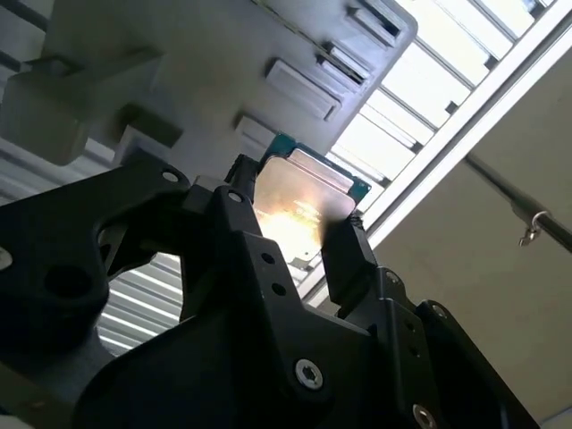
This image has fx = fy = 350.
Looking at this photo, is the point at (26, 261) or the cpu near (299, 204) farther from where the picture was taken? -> the cpu near (299, 204)
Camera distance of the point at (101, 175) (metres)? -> about 0.090 m
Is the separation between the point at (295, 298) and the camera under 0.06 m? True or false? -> false
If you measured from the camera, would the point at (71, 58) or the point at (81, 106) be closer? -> the point at (81, 106)
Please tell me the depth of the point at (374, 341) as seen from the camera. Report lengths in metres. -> about 0.088 m
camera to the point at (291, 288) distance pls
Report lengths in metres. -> about 0.081 m
